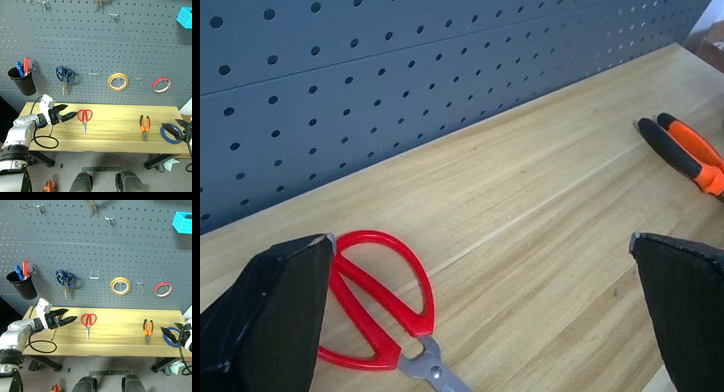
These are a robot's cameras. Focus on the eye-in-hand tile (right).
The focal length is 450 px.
Please compute the straight-line distance between the spot at pixel (x=703, y=104) and the scissors at (x=384, y=298).
1) 18.5 in 2) 9.6 in
-> 1
So how far away from us is the scissors at (x=384, y=298) in this picture?
1) 18.0 in 2) 10.5 in
-> 2
Next: the spot at pixel (x=228, y=151) or the spot at pixel (x=381, y=209), which is closer to the camera?
1) the spot at pixel (x=381, y=209) 2) the spot at pixel (x=228, y=151)
-> 2
At what distance from the camera does the spot at pixel (x=428, y=310) appear?
1) 10.7 in 2) 3.5 in 3) 6.1 in
-> 1
Report the depth difference of the spot at pixel (x=703, y=104) with respect to the spot at pixel (x=365, y=173).
1) 1.5 in 2) 8.3 in 3) 2.6 in 4) 4.7 in
-> 2
